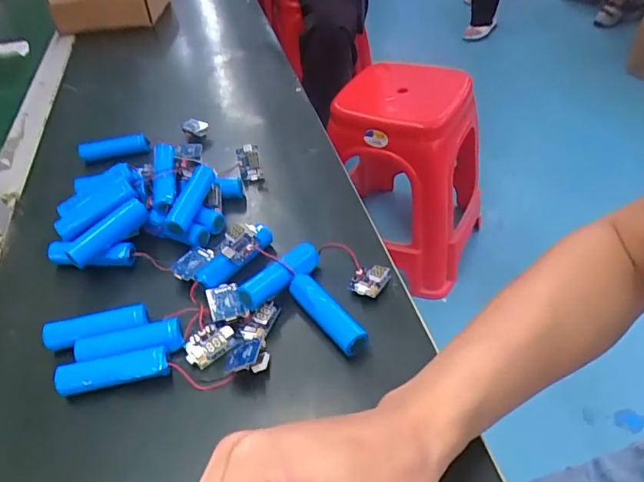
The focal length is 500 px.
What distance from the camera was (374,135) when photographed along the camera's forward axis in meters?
1.07

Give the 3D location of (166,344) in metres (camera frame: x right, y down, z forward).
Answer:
(-0.100, 0.067, 0.321)

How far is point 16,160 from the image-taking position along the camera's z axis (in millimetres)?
529

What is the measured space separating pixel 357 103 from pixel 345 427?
37.52 inches

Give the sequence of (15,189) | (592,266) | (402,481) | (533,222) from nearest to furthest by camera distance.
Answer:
(402,481) < (592,266) < (15,189) < (533,222)

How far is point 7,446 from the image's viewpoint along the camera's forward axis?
29.4cm

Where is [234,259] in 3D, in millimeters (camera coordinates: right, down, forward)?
(-64, 13, 363)

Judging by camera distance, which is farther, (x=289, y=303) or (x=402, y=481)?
(x=289, y=303)

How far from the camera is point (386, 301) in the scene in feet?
1.13

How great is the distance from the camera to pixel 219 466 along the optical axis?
19.7cm

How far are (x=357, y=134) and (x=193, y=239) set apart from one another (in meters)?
0.74

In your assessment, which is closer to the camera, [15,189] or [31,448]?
[31,448]

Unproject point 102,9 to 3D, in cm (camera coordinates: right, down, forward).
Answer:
(-33.7, -35.6, 76.7)

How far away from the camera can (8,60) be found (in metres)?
0.72

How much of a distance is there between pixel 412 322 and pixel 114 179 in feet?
0.86

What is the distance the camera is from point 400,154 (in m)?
1.06

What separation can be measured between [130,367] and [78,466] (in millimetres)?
59

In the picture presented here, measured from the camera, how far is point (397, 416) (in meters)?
0.22

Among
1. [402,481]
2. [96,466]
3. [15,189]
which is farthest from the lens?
[15,189]

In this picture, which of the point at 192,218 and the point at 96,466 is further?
the point at 192,218

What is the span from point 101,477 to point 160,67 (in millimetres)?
743

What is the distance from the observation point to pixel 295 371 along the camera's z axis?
0.32 meters

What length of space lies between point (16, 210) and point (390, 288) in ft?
1.15
